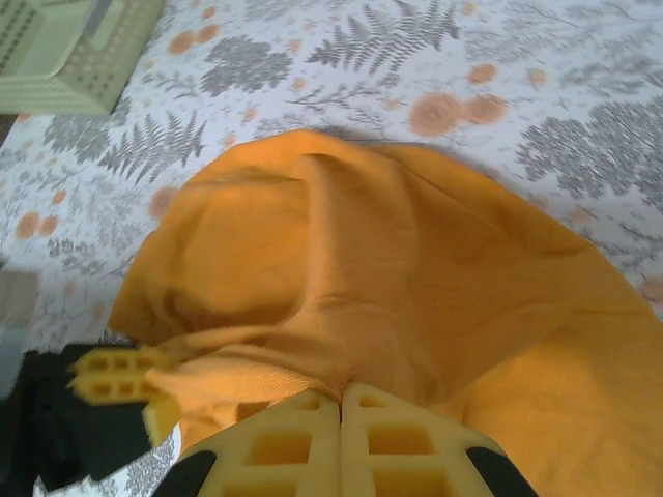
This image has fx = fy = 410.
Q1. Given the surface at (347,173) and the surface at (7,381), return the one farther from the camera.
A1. surface at (347,173)

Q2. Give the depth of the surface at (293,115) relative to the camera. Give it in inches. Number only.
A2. 16.3

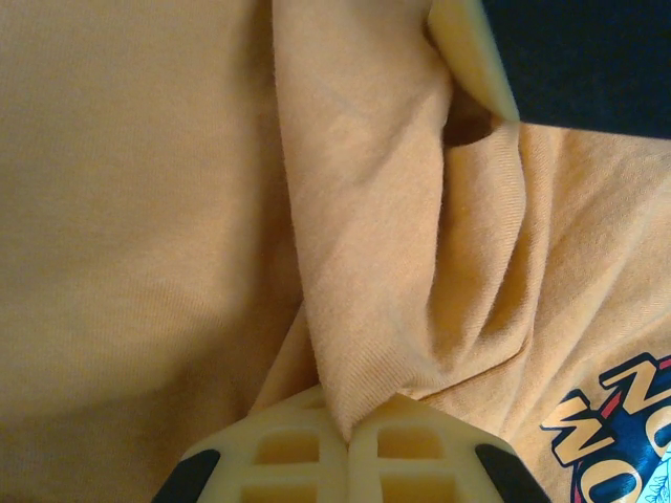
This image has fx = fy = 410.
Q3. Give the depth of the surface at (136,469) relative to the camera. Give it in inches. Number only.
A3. 3.9

